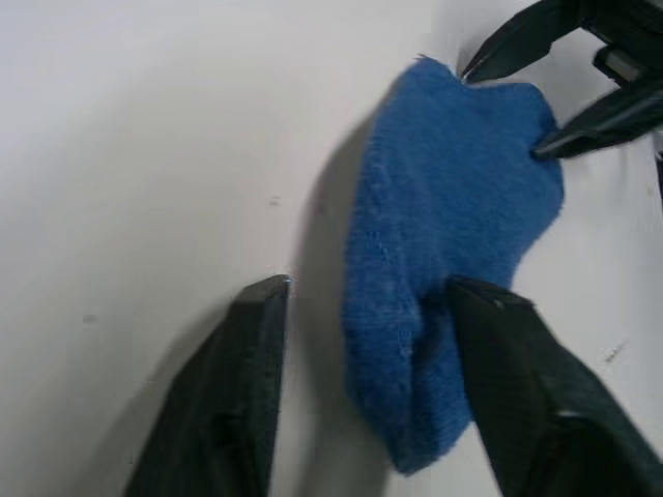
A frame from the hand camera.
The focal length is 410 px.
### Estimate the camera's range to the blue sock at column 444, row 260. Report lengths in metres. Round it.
Somewhere near 0.11m.

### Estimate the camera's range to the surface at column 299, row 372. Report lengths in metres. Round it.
Somewhere near 0.10m.

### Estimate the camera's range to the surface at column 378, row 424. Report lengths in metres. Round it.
Somewhere near 0.09m.

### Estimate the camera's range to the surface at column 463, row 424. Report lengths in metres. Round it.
Somewhere near 0.09m.

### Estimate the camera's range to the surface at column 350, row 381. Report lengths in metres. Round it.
Somewhere near 0.09m.

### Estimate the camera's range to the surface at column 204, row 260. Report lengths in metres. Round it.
Somewhere near 0.11m.

